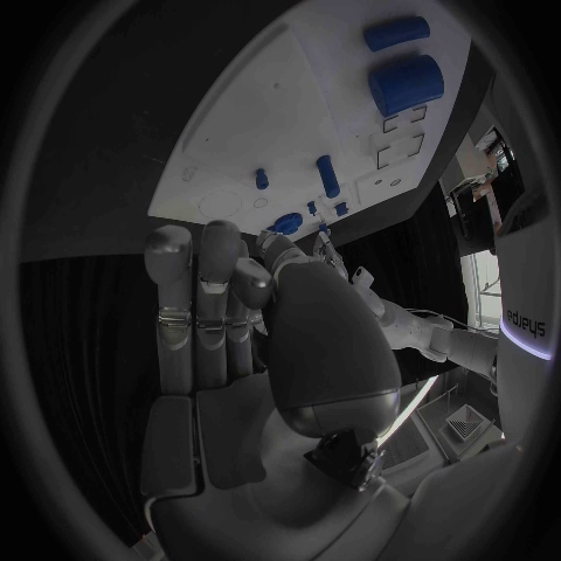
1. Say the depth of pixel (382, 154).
14.2 centimeters
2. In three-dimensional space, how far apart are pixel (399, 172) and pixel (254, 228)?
28.9 centimeters
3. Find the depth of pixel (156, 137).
8.7 centimeters
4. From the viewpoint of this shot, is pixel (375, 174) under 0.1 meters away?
nope
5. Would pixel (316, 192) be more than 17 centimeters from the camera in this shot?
yep
